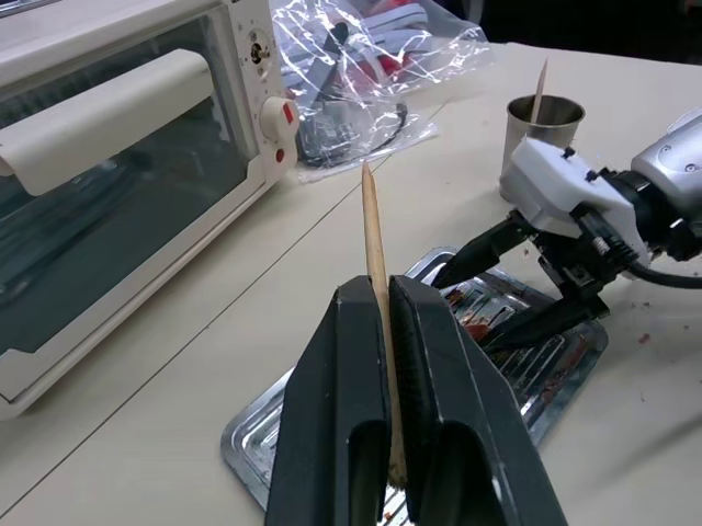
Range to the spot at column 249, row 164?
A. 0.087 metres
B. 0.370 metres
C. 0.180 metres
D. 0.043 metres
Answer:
B
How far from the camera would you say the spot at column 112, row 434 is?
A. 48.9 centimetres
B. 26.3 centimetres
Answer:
B
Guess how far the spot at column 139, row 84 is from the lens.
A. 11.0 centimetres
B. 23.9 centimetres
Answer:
B
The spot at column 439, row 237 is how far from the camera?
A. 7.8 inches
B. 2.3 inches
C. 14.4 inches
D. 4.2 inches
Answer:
C
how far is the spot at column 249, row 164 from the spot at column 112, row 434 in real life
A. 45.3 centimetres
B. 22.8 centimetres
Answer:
B
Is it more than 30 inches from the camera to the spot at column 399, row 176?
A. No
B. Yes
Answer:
A
